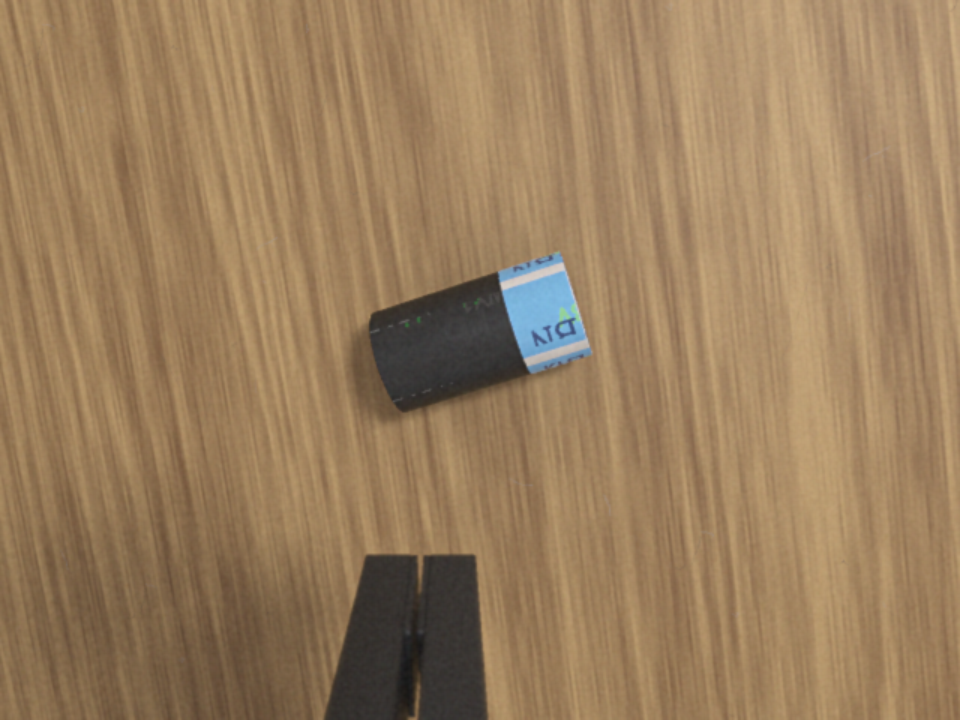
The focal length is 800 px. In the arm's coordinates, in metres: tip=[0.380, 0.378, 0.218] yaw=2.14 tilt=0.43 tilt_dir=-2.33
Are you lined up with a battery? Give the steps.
Battery: pixel (479, 333)
Where the gripper would land: (489, 445)
Gap right in the image ≈ 0.000 m
Gap up in the image ≈ 0.040 m
Image right, in the arm's axes = (cos(yaw), sin(yaw)) = (cos(2.14), sin(2.14)) = (-0.539, 0.842)
Image up, in the arm's axes = (-sin(yaw), cos(yaw)) = (-0.842, -0.539)
Move = gap right × image right + gap up × image up = 0.000 × (-0.539, 0.842) + 0.040 × (-0.842, -0.539) = (-0.034, -0.022) m
Goal = tip + move = (0.380, 0.378) + (-0.034, -0.022) = (0.346, 0.356) m
Length of the move = √((-0.034)² + (-0.022)²) = 0.040 m
Lined up (within 0.02 m)? 0.040 ≥ 0.02, so no
